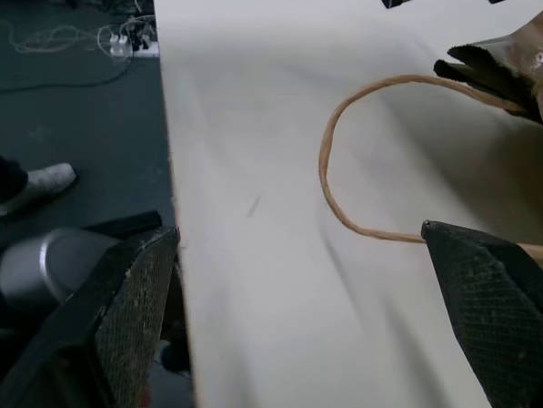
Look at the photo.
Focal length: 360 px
Input: Which object lies further away from the lens, the surface at 74,304 or the surface at 205,88? Answer in a sentence.
Output: It's the surface at 205,88.
Input: Judging by depth only, is the surface at 433,398 nearer to the viewer than the surface at 16,249?
Output: yep
Input: Who is nearer to the camera, the surface at 461,311 or the surface at 182,143? Answer in a sentence.
Output: The surface at 461,311 is closer.
Input: What distance separates the surface at 130,373 from the camera (centimetres)? Answer in a sentence.
Output: The depth is 7.0 centimeters.
